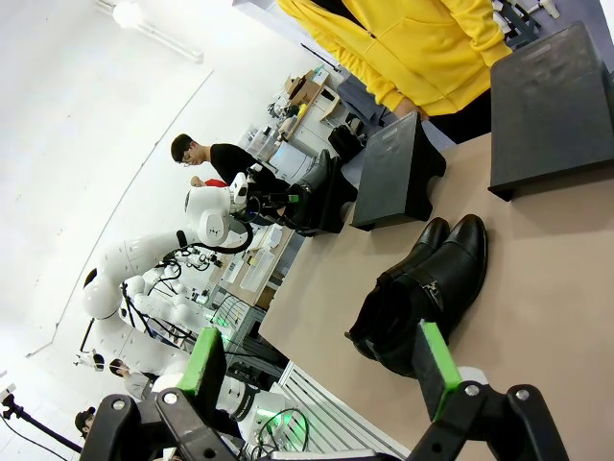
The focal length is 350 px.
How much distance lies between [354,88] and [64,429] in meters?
5.069

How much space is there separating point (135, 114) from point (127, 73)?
67.3 centimetres

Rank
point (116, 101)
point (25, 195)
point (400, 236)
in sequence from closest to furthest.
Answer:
point (400, 236)
point (25, 195)
point (116, 101)

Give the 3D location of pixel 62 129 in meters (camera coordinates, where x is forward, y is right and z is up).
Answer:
(3.838, -3.409, 1.502)

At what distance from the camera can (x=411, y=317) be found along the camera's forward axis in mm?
446

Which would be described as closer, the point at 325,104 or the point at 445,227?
the point at 445,227

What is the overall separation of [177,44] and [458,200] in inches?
204.09

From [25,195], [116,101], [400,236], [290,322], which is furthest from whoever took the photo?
[116,101]

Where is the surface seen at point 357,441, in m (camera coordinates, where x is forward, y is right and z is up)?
(0.683, 0.111, -0.457)

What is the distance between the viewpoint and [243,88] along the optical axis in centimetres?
506.6

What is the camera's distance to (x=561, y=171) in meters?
0.350

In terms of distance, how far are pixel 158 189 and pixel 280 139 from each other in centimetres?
185.7

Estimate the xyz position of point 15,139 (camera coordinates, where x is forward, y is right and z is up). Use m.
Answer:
(3.485, -4.076, 1.359)

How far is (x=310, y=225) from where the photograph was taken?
1.085 metres

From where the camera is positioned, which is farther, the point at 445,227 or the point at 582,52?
the point at 445,227

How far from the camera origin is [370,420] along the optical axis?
50.7 cm

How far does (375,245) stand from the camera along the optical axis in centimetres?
82.3

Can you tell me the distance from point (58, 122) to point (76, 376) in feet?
11.398

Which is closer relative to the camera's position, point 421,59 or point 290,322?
point 421,59

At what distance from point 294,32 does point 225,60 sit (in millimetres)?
1394

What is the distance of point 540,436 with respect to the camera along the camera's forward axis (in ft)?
0.219

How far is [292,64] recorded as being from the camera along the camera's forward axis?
4.454 meters

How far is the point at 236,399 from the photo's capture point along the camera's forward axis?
0.971m
